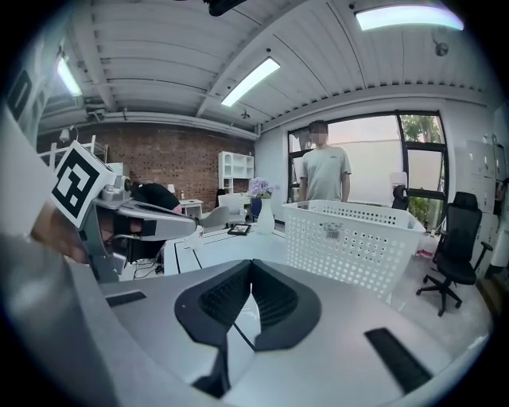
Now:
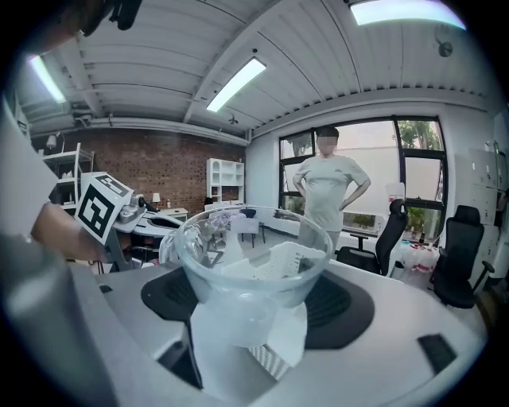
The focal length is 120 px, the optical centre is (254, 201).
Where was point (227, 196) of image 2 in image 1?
[238, 188]
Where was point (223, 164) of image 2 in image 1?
[235, 157]
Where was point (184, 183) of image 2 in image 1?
[197, 175]
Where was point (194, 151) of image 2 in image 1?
[206, 145]
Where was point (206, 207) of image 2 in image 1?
[219, 198]
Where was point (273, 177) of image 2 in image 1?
[282, 170]
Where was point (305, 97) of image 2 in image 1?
[313, 93]
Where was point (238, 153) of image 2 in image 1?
[248, 147]
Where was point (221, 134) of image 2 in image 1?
[232, 128]
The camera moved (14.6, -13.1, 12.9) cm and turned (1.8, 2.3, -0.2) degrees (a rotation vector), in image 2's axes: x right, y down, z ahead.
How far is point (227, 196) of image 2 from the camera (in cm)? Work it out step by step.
Same point in image 1: (238, 188)
Lens distortion: small
Without the rotation = (238, 188) rotated by (-1.8, -2.3, 0.2) degrees = (233, 192)
Shift in x = 233 − 227 = 6 px, too small to triangulate
Depth ≈ 338.6 cm
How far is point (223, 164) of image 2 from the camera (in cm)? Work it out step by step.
Same point in image 1: (235, 157)
Lens distortion: small
Without the rotation = (235, 157) rotated by (-1.8, -2.3, 0.2) degrees = (230, 161)
Shift in x = 230 − 223 = 7 px, too small to triangulate
Depth ≈ 298.1 cm
